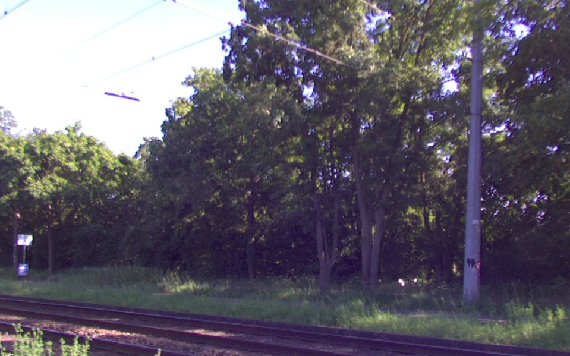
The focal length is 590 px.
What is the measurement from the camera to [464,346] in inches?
368

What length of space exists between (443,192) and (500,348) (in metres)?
19.4

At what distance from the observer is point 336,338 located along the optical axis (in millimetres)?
11189

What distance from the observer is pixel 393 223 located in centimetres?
2658

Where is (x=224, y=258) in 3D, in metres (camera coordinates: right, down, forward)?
(-3.75, 4.83, 36.56)

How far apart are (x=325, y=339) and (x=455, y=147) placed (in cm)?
1731

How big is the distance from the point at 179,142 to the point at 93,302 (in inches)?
565

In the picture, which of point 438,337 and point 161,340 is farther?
point 161,340

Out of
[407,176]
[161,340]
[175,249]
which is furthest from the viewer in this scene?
[175,249]

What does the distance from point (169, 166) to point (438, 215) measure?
14.1m

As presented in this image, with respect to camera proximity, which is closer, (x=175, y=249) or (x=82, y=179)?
(x=175, y=249)

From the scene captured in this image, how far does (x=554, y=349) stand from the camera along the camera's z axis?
28.2 feet

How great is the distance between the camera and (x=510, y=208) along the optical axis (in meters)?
26.5

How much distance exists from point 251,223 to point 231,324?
26809 mm

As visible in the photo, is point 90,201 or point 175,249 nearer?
point 175,249

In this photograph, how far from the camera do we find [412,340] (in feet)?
33.0

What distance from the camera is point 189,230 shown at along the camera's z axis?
37.8 meters

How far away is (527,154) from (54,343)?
13401mm

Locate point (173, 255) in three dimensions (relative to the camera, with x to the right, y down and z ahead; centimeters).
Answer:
(-784, 530, 4158)

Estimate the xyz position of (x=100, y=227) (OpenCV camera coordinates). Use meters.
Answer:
(-15.23, 4.07, 49.39)

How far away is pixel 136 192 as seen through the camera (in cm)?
4504

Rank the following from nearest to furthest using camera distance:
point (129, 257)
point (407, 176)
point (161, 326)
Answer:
point (161, 326) < point (407, 176) < point (129, 257)

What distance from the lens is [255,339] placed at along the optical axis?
452 inches
